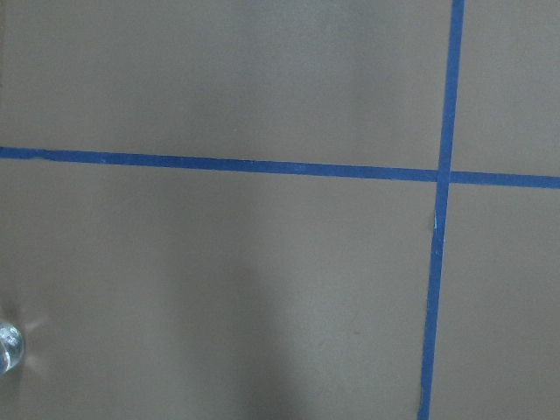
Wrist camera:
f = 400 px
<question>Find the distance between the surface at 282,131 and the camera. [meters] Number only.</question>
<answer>0.342</answer>
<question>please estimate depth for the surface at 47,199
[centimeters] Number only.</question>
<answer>35.2</answer>
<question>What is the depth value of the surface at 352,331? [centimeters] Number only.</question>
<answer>35.2</answer>
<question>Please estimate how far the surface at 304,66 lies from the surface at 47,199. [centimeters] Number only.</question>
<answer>25.0</answer>
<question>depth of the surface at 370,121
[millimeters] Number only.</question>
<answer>339</answer>
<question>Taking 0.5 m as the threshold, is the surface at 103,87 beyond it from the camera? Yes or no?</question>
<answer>no</answer>
